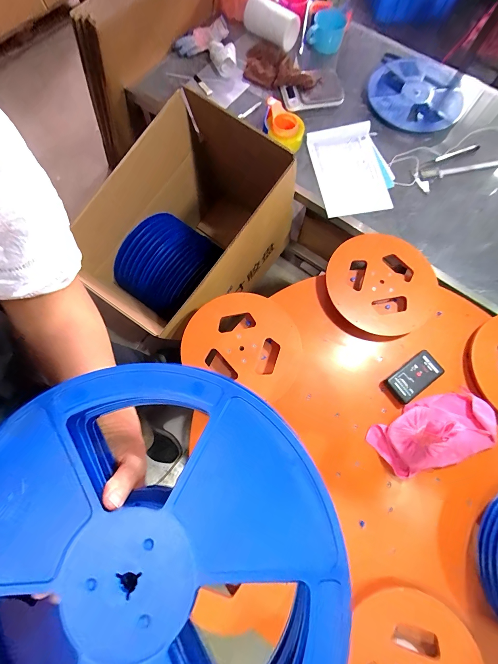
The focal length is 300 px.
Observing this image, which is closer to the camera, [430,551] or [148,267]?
[430,551]

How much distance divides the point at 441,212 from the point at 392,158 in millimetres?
226

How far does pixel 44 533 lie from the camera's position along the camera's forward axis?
23.4cm

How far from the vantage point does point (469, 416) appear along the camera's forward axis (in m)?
0.665

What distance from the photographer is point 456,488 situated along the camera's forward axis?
2.098 feet

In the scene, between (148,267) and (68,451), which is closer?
(68,451)

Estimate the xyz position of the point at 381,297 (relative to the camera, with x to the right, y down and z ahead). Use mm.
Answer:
(325, -85, 736)

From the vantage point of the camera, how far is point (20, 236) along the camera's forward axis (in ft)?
0.743

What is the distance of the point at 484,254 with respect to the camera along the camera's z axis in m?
0.880

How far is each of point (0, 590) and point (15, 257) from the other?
25.3cm

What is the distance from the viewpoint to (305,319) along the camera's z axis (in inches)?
30.17

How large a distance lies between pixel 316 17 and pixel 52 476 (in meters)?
1.655

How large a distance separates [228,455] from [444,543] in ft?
2.051

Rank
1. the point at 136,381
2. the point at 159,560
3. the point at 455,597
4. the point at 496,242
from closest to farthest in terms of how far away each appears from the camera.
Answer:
1. the point at 159,560
2. the point at 136,381
3. the point at 455,597
4. the point at 496,242

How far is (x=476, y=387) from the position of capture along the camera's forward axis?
689mm

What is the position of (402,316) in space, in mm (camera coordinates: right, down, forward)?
(370, -37, 721)

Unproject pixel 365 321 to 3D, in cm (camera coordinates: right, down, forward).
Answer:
(28.2, -2.6, 72.6)

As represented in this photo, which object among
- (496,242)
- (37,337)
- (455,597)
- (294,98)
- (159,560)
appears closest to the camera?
(159,560)

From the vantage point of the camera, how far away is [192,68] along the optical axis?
1.093 meters

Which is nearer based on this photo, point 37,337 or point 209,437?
point 209,437

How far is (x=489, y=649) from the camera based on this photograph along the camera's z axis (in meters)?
0.552

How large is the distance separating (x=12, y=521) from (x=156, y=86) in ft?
4.588

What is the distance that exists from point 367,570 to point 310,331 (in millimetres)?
504
